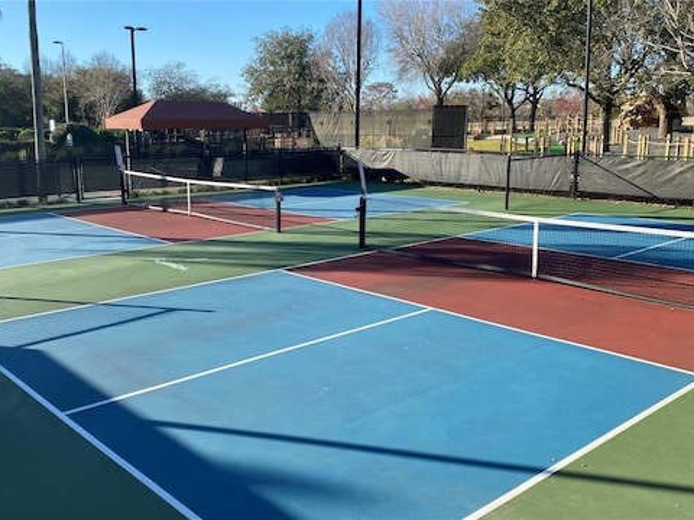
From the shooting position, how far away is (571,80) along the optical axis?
37.0 m

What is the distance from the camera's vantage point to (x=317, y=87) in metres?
59.5

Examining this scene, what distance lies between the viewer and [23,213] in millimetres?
20711

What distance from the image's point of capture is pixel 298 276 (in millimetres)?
12074

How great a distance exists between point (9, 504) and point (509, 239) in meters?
13.0

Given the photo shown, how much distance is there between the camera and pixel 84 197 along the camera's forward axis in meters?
24.1

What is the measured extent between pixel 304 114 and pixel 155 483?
145 ft

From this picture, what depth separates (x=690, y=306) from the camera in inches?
401

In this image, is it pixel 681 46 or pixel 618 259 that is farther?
pixel 681 46

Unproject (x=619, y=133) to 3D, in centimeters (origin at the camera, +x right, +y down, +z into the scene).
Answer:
(1904, -886, 4809)

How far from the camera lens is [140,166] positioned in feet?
82.3

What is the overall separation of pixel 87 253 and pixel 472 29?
4851cm

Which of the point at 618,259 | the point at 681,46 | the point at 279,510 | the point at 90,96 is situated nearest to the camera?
the point at 279,510

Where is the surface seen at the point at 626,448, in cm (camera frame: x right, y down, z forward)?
(238, 161, 585)

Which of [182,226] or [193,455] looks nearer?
[193,455]

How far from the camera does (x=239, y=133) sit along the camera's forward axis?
5002cm

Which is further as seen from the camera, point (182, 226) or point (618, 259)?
point (182, 226)

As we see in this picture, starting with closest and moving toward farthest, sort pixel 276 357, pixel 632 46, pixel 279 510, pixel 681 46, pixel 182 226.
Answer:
pixel 279 510 → pixel 276 357 → pixel 182 226 → pixel 681 46 → pixel 632 46

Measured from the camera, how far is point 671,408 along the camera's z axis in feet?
22.0

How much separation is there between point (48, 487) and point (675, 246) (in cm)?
1406

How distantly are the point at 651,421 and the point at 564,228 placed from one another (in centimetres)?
1164

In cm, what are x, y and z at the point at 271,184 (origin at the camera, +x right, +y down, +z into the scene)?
(-327, -327, 2883)

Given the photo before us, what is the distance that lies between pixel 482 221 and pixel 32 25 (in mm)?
18111
